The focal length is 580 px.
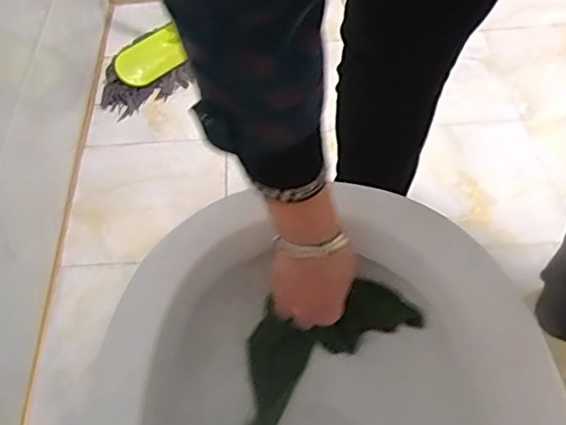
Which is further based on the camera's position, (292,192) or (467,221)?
(467,221)

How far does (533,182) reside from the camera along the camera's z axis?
3.202 ft

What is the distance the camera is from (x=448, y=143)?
1.04 meters

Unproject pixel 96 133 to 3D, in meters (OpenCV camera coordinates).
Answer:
(-0.351, -0.149, 1.058)

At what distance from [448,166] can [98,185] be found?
606 millimetres

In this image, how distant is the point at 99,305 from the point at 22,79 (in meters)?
0.36

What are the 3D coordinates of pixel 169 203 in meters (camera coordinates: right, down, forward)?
(-0.196, -0.016, 0.985)

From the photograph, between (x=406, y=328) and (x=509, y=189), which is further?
(x=509, y=189)

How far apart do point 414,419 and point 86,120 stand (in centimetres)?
82.0

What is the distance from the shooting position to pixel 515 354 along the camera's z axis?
494mm

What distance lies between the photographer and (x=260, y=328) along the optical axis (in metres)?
0.58

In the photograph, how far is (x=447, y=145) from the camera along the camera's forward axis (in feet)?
3.40

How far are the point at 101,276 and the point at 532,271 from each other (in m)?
0.66

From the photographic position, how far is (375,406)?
558mm

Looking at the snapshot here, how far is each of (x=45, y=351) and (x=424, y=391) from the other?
0.52 meters

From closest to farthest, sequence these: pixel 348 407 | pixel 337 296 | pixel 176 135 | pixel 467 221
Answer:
pixel 337 296 → pixel 348 407 → pixel 467 221 → pixel 176 135

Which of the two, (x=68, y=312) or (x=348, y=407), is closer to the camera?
(x=348, y=407)

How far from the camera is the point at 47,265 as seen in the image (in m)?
0.87

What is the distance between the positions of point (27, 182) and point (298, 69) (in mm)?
617

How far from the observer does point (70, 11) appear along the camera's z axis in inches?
42.06

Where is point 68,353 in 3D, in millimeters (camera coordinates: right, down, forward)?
(-304, 199, 794)

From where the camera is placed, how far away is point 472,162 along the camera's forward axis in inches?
40.12

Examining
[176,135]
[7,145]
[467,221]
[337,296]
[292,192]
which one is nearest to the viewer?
[292,192]
